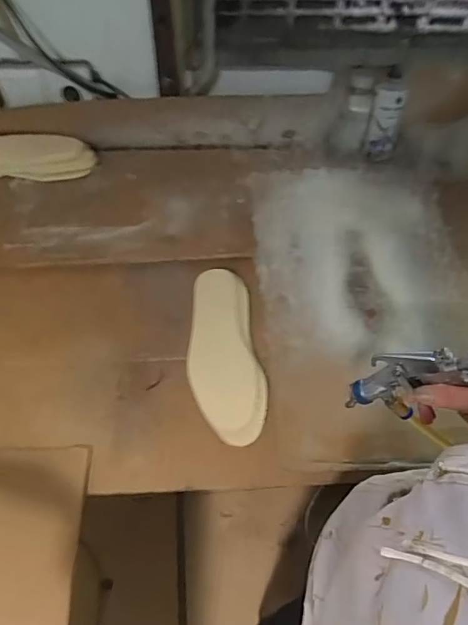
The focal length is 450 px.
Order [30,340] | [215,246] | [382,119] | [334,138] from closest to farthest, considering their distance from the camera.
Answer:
1. [30,340]
2. [215,246]
3. [382,119]
4. [334,138]

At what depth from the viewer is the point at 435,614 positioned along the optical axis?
222 mm

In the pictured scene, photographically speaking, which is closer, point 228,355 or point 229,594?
point 228,355

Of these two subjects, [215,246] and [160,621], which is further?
[160,621]

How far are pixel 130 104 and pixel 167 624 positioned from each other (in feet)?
3.938

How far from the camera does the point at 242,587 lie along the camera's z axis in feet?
3.865

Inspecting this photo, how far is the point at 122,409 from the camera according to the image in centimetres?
63.8

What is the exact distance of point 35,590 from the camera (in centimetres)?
53.8

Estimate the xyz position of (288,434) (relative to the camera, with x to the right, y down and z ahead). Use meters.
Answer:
(0.076, 0.171, 0.625)

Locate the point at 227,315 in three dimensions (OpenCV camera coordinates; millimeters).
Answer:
(-10, 4, 684)

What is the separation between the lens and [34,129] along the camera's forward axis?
0.954 metres

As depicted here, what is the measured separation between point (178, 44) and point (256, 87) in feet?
0.627

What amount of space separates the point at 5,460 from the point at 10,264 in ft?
1.014

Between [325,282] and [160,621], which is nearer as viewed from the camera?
[325,282]

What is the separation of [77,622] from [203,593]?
308 millimetres

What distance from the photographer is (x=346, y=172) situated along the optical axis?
33.96 inches

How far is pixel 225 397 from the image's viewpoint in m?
0.613

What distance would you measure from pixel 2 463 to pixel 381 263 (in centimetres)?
64.9

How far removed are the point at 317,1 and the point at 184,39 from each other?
247mm

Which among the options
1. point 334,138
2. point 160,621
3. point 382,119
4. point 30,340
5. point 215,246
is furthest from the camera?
point 160,621

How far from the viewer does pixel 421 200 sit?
82.9cm

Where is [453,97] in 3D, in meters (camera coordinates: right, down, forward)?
(0.434, -0.425, 0.886)

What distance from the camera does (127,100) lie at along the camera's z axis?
2.929 ft
